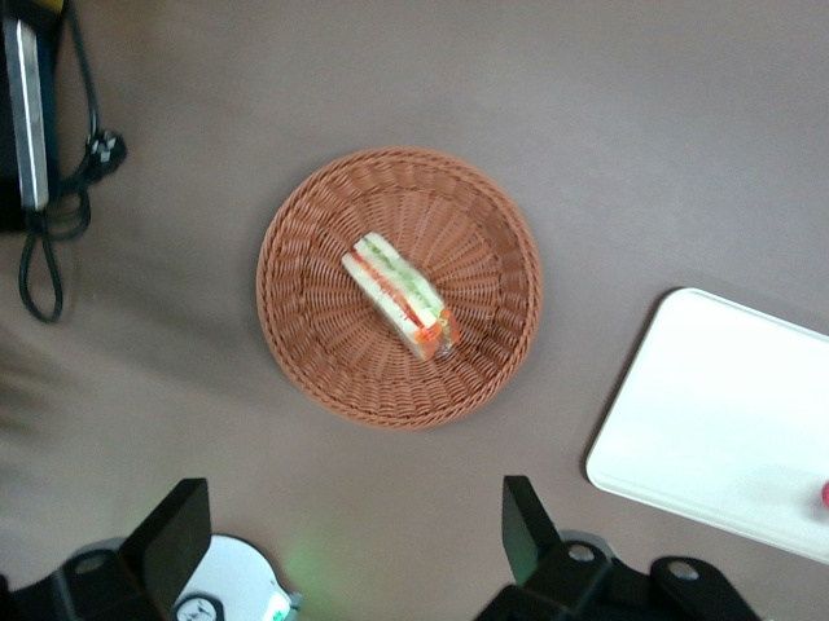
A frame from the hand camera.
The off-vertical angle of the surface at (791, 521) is 89°.
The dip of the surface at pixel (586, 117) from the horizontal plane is 0°.
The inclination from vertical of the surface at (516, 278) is 30°.
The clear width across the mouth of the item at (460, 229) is 27.2 cm.
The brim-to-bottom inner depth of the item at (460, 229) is 4.1 cm.
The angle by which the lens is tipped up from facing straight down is 12°.
